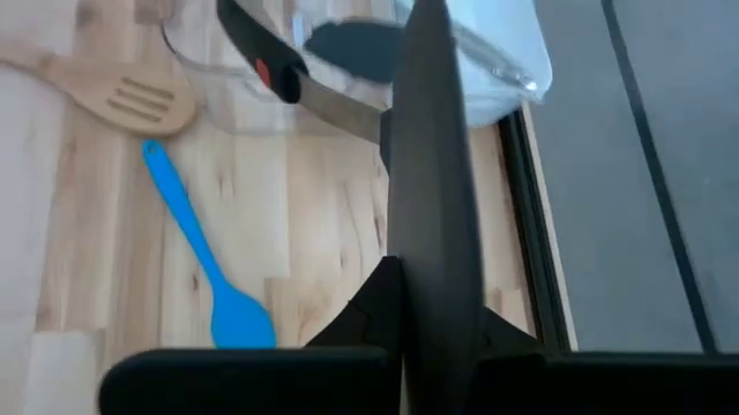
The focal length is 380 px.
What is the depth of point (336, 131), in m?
0.358
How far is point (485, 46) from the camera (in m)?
0.353
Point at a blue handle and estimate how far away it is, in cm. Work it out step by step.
Location: (165, 176)
Edge pixels: (147, 141), (219, 284)
Span in pixels = sqrt((219 - 147)^2 + (284 - 141)^2) = 160 px
Real span: about 13.1 cm
Distance = focal length * real span / span in pixels = 380 * 13.1 / 160 = 31.1 cm
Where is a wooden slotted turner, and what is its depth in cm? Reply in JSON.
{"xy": [127, 92], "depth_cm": 31.4}
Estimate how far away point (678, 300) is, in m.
1.547
